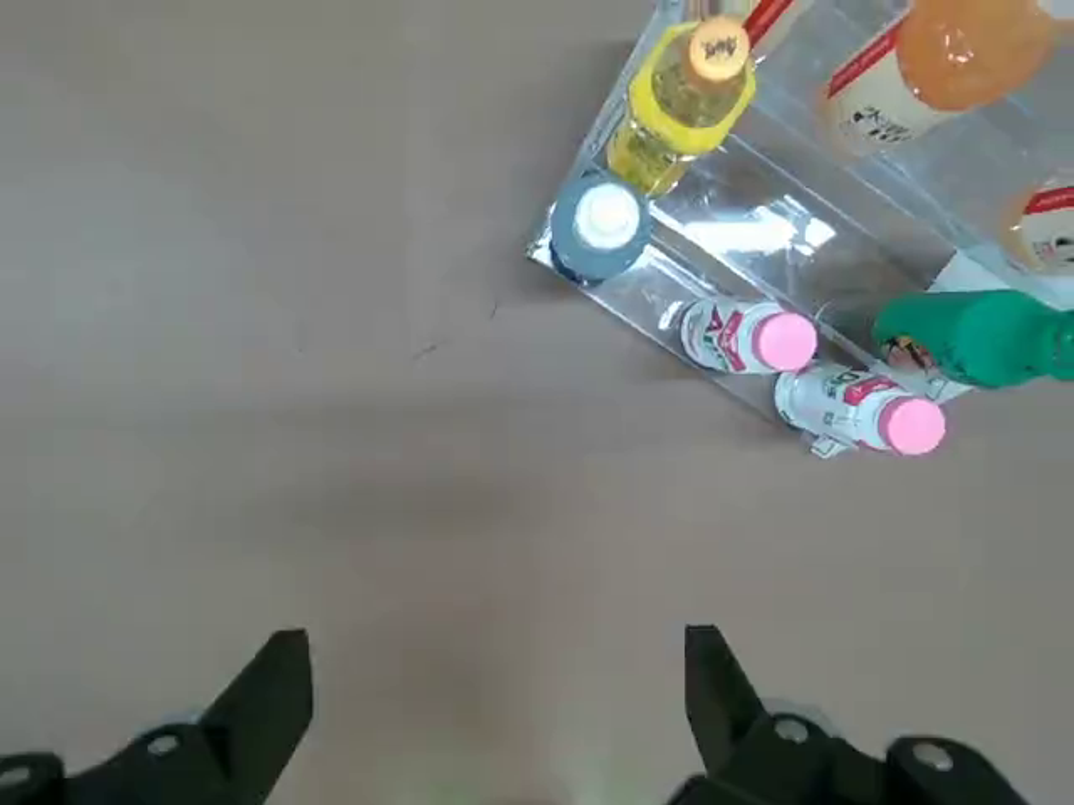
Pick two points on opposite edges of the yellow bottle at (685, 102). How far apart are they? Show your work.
Actual span ≈ 5.8 cm
Opposite edges: (640, 71), (728, 133)
Span in pixels = sqrt((728 - 640)^2 + (133 - 71)^2) = 108 px
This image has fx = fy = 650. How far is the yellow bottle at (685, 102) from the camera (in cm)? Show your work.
Distance from the camera = focal length * actual span / span in pixels = 650 * 5.8 / 108 = 34.9 cm
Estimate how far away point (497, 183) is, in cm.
61.1
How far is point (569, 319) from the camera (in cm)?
62.9
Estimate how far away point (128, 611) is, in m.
0.679
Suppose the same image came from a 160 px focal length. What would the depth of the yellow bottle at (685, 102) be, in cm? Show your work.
Distance from the camera = focal length * actual span / span in pixels = 160 * 5.8 / 108 = 8.6 cm
